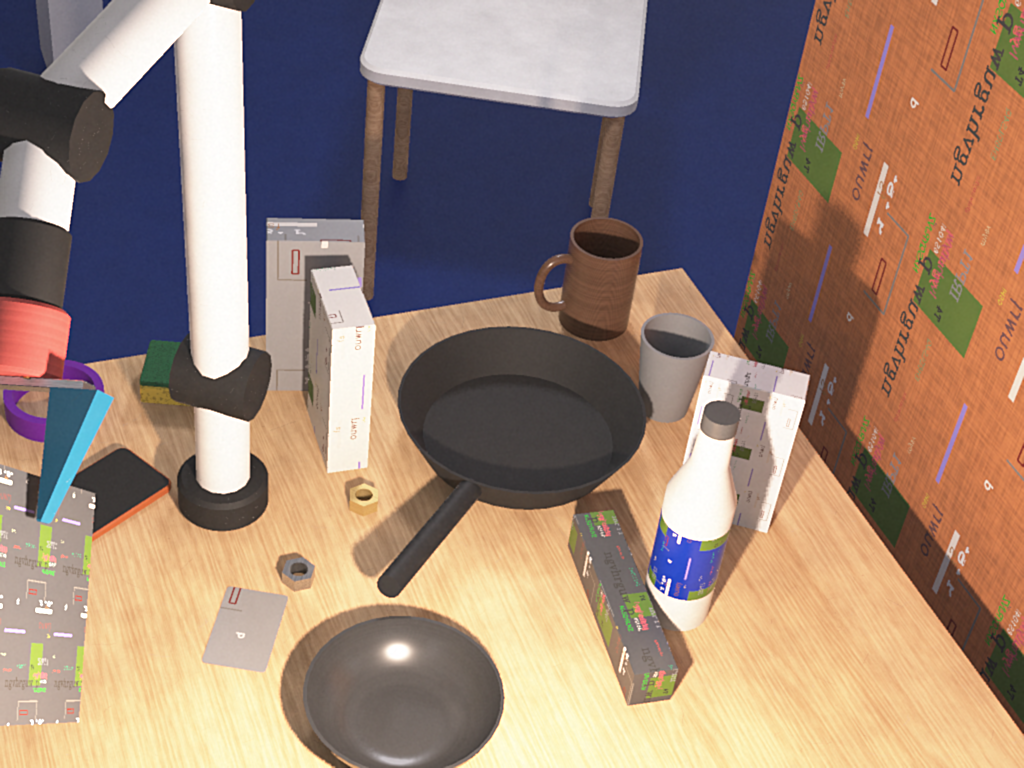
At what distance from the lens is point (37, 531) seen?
1.053 meters

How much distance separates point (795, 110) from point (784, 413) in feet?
1.464

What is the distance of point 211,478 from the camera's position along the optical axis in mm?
1450

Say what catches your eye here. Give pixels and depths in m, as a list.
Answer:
- pan (512, 426): 1.612 m
- mug (595, 279): 1.680 m

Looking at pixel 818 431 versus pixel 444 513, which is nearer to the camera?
pixel 444 513

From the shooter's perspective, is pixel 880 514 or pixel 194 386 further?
pixel 880 514

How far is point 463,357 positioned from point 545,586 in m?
0.290

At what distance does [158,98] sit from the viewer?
326.8cm

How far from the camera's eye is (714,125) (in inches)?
133.95

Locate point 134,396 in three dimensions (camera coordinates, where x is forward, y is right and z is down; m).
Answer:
(1.596, -0.367, 0.012)

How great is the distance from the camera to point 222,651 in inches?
53.95

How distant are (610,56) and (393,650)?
1.505 meters

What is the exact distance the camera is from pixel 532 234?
304.6 cm

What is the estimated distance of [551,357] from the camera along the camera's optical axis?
166.6 centimetres

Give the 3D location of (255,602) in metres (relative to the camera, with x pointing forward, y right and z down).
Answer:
(1.414, -0.221, 0.188)

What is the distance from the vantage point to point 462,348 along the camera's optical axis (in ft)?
5.410

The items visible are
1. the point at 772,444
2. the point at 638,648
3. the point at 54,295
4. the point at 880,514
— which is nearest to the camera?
the point at 54,295

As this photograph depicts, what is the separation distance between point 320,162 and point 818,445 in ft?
5.195
